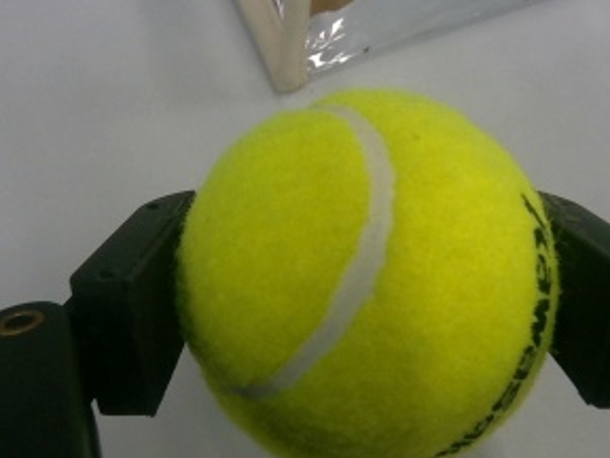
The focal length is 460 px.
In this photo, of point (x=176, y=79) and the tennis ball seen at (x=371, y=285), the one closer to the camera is the tennis ball seen at (x=371, y=285).
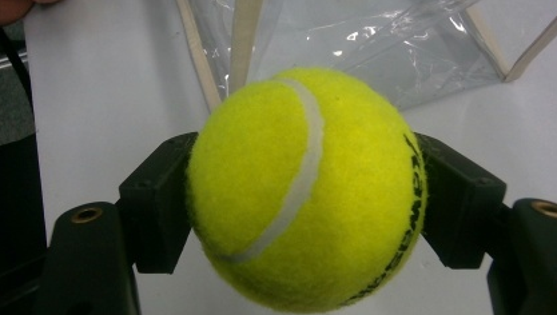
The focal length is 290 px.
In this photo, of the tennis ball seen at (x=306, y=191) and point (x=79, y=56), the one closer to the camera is the tennis ball seen at (x=306, y=191).
